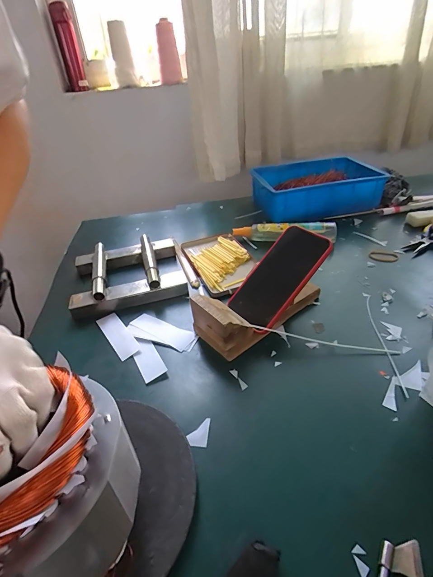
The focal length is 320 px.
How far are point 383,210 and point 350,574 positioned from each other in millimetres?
715

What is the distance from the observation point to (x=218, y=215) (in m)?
0.852

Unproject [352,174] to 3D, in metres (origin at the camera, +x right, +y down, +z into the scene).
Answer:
(0.337, -0.281, 0.785)

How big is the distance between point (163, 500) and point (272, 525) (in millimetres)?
99

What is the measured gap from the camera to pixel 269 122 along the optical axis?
1.036 metres

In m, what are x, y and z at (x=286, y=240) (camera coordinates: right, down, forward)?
(0.112, -0.077, 0.507)

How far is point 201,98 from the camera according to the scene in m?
0.742

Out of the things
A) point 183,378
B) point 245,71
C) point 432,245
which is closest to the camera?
point 183,378

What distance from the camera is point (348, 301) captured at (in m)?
0.524

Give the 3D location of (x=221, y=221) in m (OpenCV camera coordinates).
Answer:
(0.014, -0.181, 0.850)

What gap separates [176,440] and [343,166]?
78.2 centimetres

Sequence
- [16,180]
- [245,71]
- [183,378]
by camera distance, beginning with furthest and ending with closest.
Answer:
[245,71], [183,378], [16,180]

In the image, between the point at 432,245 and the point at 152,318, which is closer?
the point at 152,318

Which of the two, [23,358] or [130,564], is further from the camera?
[130,564]

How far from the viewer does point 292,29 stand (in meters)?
0.941

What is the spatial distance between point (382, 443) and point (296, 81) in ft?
3.451

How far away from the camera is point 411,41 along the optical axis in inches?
34.89

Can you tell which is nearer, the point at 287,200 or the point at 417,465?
the point at 417,465

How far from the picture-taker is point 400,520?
0.902 ft

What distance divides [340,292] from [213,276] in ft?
0.732

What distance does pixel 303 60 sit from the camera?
95.5cm

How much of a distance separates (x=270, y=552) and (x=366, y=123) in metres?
1.227

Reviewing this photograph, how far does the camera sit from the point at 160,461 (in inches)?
12.39
